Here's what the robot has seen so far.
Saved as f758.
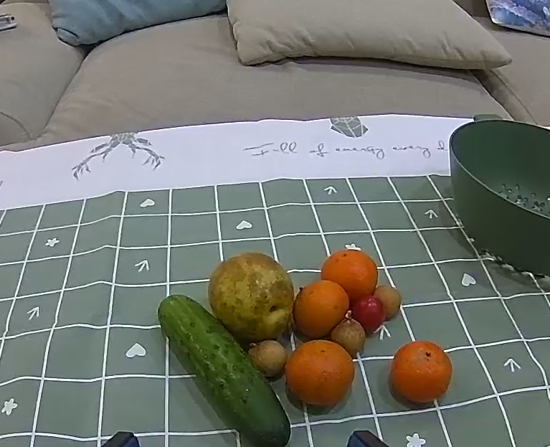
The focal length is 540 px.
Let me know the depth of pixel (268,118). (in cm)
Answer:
70.8 cm
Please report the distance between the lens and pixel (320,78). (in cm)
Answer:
79.4 cm
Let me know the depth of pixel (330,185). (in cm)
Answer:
57.1 cm
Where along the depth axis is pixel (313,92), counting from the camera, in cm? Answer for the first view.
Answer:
76.1 cm
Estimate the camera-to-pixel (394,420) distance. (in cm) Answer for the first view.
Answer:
34.1 cm
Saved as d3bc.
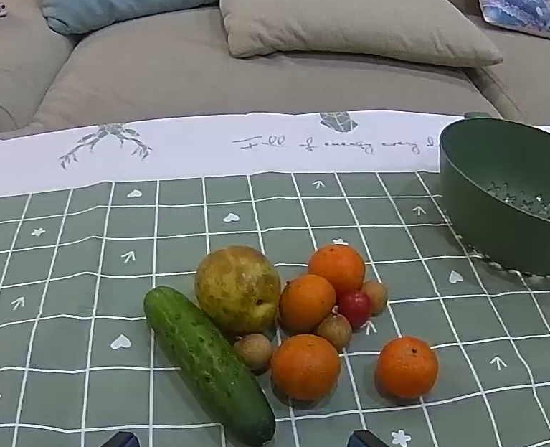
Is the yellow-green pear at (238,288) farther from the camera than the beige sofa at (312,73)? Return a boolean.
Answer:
false
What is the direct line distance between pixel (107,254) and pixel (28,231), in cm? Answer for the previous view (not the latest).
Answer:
10.9 cm
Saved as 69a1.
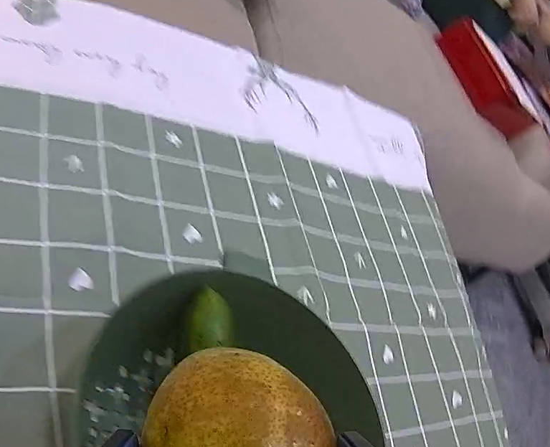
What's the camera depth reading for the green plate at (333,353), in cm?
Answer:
33.2 cm
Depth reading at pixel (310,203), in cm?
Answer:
52.8 cm
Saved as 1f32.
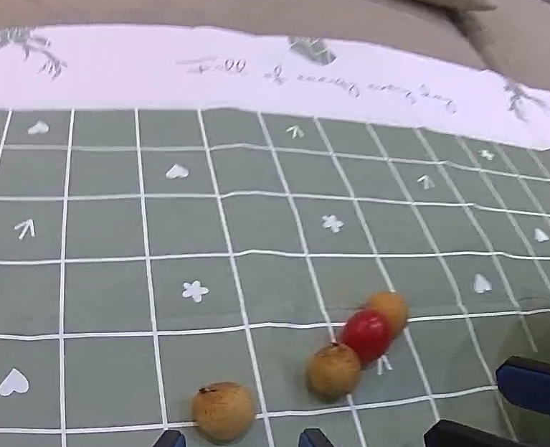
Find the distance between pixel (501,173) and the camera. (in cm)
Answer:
45.1 cm
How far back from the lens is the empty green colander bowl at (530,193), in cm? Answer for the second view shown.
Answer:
56.1 cm
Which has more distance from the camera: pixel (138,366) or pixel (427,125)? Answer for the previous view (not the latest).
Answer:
pixel (427,125)
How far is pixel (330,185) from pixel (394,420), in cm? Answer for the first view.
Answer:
28.9 cm
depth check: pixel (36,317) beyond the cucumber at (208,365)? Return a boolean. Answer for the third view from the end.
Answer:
true
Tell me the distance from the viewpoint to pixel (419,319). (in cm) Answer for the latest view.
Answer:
30.6 cm
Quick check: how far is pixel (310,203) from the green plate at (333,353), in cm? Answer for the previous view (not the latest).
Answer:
22.1 cm
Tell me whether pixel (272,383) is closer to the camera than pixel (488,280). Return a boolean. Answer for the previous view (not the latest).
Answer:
true
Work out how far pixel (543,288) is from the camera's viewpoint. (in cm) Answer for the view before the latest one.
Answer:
160.4 cm
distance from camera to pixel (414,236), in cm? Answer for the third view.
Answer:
62.0 cm
